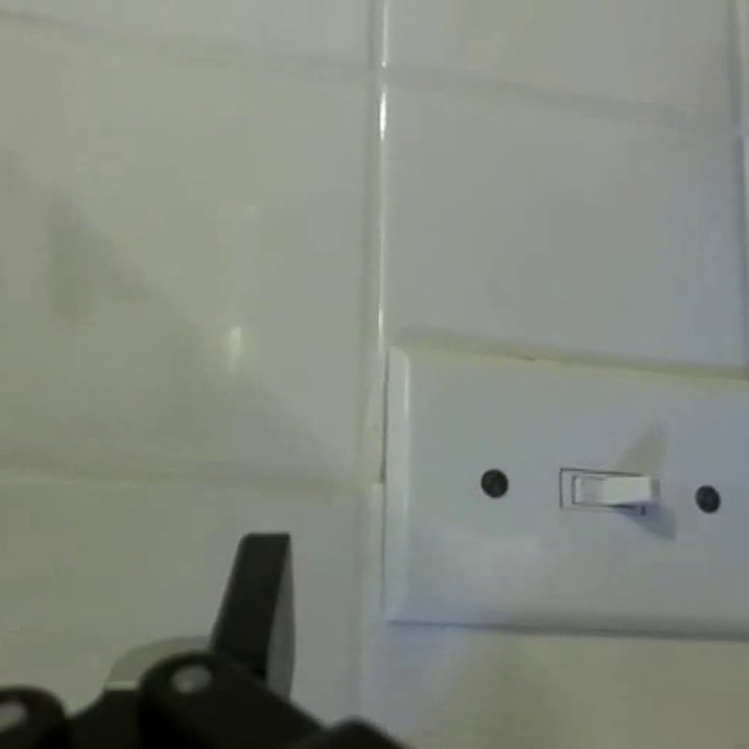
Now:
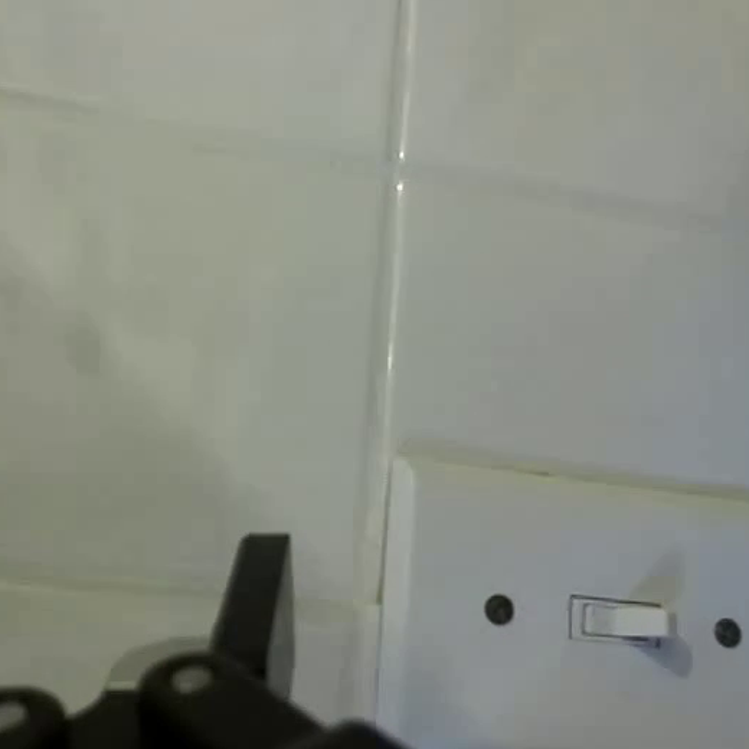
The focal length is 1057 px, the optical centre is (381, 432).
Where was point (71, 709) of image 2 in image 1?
on the gripper
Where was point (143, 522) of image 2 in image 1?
[157, 415]
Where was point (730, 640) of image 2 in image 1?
[711, 505]
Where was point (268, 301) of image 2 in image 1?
[263, 205]
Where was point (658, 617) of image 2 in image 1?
[643, 485]
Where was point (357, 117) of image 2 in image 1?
[339, 26]
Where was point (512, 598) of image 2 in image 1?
[506, 472]
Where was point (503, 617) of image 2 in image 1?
[498, 490]
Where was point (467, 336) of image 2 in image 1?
[453, 232]
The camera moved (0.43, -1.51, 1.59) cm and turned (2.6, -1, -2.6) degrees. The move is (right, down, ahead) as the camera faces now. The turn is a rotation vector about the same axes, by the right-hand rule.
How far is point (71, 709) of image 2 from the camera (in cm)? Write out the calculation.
Match in image 1: it moves with the camera, so can't triangulate
Depth by eye ~ 22.9 cm
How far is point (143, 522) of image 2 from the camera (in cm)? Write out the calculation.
Match in image 1: (157, 415)
Lens distortion: small
With the camera's turn undone = (157, 415) rotated by (-2.6, 1, 2.6) degrees = (176, 453)
Shift in y = 453 - 522 = -69 px
Pixels from centre = 453 - 432 = 21 px
Depth = (focal length * move down - pixels from centre * move ahead) / shift = (1057 * (-1.51) - 21 * 1.59) / (-69) = (-1596.07 - 33.39) / (-69) = -1629.46 / (-69) = 23.6 cm
